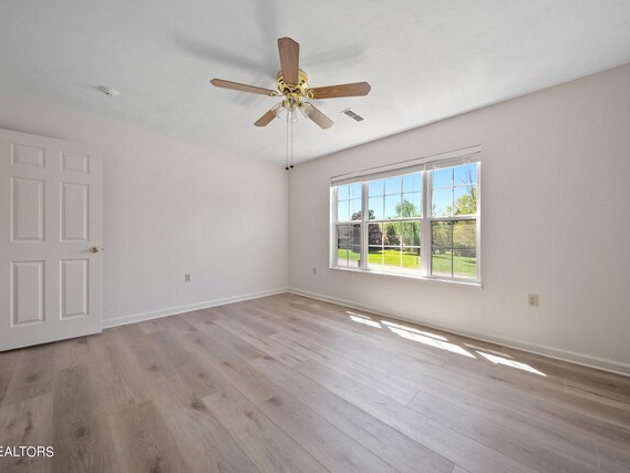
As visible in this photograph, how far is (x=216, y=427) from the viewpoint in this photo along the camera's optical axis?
5.05ft

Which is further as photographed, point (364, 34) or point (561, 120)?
point (561, 120)

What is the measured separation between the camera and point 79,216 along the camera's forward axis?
110 inches

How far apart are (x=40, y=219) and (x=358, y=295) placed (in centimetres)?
401

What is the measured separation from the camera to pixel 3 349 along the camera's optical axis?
240 cm

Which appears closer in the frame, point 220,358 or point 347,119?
point 220,358

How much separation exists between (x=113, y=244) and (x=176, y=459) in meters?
2.85

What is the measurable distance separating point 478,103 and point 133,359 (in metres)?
4.33

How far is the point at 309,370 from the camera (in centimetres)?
221

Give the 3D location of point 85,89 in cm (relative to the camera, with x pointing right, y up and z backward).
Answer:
(-230, 147, -249)

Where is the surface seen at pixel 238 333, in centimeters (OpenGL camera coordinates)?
(-90, -114, -298)

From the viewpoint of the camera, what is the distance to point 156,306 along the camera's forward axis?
139 inches

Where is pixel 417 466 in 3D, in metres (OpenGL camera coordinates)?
(0.51, -1.16, -1.30)

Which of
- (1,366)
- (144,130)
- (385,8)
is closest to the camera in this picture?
(385,8)

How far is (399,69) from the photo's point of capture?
2.23m

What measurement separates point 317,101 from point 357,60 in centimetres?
74

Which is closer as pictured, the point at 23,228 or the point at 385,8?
the point at 385,8

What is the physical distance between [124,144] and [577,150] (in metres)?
4.97

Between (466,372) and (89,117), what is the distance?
4838mm

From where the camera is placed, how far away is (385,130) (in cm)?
348

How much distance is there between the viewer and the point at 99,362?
226cm

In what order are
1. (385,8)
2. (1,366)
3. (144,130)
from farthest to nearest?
1. (144,130)
2. (1,366)
3. (385,8)

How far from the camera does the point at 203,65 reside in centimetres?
216
